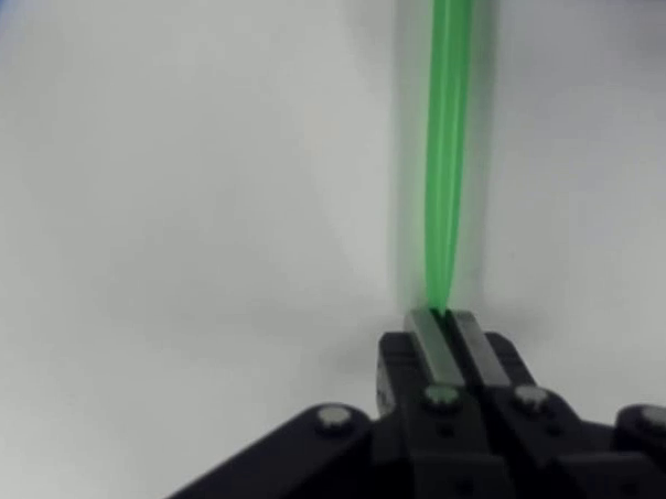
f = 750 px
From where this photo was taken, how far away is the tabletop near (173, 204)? 16.6 centimetres.
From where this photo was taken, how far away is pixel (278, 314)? 17.1 centimetres.
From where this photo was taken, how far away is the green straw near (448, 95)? 16.1 centimetres.
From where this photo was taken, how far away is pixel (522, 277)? 16.9 centimetres.
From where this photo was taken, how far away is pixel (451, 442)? 11.1 centimetres.
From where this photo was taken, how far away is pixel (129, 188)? 16.6 centimetres.
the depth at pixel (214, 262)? 16.9 centimetres.
